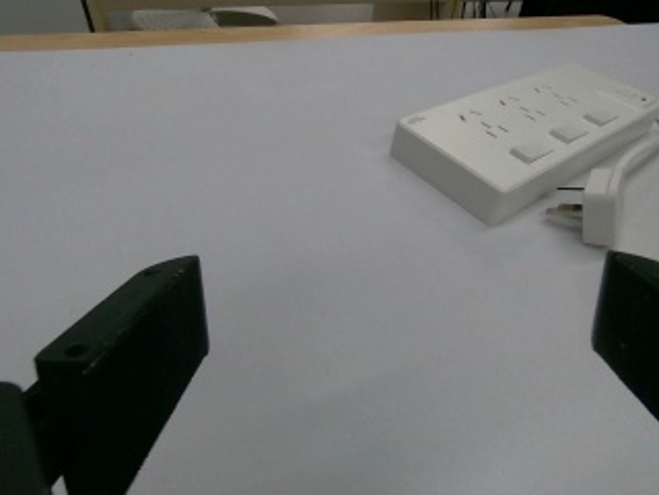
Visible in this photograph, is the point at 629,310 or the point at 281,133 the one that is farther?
the point at 281,133

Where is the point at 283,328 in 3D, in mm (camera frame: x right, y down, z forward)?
(-19, 33, 185)

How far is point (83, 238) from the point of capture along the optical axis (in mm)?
213

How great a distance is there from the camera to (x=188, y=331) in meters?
0.086

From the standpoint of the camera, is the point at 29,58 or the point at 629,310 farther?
the point at 29,58

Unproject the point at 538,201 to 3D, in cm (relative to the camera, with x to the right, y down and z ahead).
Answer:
(12.6, -2.8, 26.3)

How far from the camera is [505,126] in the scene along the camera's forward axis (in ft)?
0.907

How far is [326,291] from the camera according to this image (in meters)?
0.201

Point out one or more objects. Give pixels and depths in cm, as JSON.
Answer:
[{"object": "strip", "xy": [524, 133], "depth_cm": 27.3}]

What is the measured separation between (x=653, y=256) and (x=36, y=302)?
0.300 meters

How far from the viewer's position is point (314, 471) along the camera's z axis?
146 millimetres

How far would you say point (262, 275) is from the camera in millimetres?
205

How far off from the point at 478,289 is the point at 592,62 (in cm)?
37.9

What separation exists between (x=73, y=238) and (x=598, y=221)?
0.263 m

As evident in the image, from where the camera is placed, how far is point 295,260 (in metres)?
0.212

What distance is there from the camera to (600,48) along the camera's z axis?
0.482 meters

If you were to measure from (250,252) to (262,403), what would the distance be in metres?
0.077

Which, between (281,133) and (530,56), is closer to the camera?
(281,133)
